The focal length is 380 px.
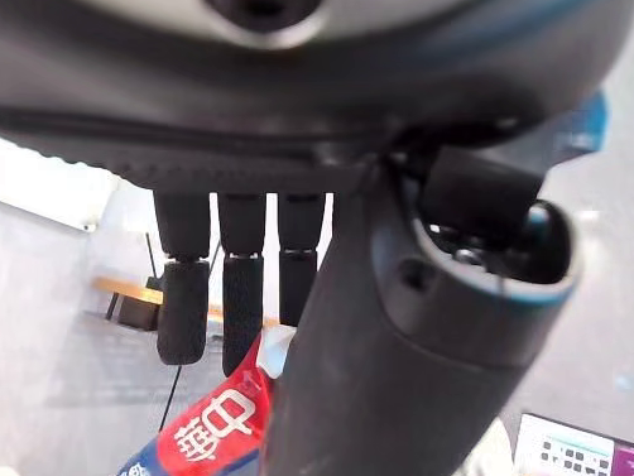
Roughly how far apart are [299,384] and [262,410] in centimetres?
4.2

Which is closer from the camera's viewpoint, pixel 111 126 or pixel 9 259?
pixel 111 126

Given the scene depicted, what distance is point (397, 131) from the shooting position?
0.172ft

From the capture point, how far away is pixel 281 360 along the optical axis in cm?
11.2

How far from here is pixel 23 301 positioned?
0.411 metres

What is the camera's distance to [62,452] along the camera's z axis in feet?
1.487

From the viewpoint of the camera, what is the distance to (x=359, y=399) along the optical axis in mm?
66

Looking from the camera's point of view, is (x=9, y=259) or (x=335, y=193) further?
(x=9, y=259)

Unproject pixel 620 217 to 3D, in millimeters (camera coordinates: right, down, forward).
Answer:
(843, -52, 1129)

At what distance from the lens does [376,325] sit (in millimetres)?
61

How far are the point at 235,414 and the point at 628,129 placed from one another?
141.0 centimetres

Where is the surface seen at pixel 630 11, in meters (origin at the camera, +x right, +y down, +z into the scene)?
(0.034, -0.024, 0.044)

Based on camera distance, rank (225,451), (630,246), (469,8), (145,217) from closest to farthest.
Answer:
(469,8) < (225,451) < (145,217) < (630,246)

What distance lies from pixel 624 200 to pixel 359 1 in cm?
137.7

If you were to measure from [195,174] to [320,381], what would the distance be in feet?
0.146

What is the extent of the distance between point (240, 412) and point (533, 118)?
106mm

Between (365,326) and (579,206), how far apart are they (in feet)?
4.435

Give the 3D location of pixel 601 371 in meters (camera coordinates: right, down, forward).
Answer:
(0.786, 0.374, 1.089)

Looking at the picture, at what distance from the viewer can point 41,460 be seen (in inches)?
17.06

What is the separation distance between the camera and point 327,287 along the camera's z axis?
0.071 m

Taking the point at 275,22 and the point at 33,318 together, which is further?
the point at 33,318

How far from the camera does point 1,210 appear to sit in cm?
39.2

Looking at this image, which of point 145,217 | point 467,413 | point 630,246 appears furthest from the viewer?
point 630,246
